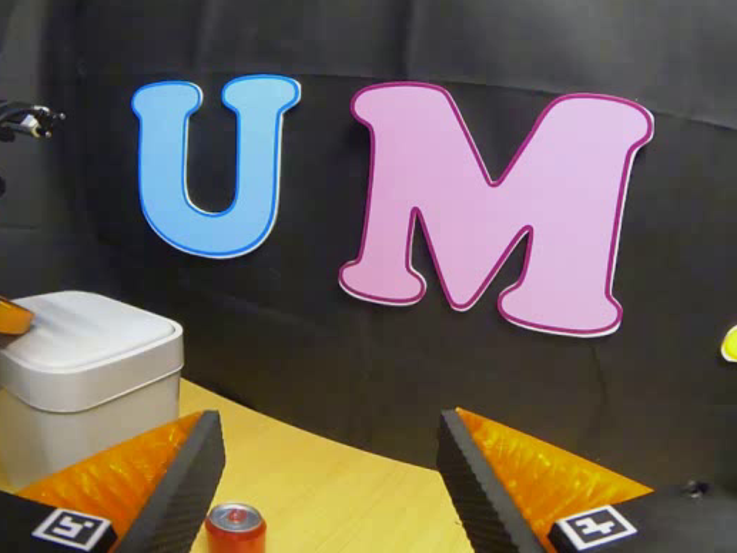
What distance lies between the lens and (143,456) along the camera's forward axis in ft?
0.350

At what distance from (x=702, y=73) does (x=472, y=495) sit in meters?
0.646

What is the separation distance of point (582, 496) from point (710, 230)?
0.587 meters

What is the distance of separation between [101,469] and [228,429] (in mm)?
662

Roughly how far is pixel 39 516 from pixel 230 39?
75.4 centimetres

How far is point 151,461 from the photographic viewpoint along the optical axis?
0.105 metres

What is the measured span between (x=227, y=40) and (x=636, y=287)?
0.745 m

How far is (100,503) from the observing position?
0.079 metres

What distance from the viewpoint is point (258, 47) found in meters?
0.603

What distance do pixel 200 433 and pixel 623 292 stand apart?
1.881 ft

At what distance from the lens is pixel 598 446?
0.616 m

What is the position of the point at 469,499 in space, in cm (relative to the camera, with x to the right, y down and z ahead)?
(2.8, 6.9, 10.8)

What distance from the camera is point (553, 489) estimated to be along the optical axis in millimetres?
96

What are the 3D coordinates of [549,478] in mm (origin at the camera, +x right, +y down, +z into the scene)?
(47, 61, 101)

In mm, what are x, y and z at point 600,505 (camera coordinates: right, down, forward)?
(55, 63, 85)

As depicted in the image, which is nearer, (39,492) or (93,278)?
(39,492)

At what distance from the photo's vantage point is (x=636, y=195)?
0.505 m

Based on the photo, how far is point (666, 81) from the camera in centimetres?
45.2

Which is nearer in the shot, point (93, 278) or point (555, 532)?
point (555, 532)

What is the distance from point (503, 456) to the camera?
0.115 m
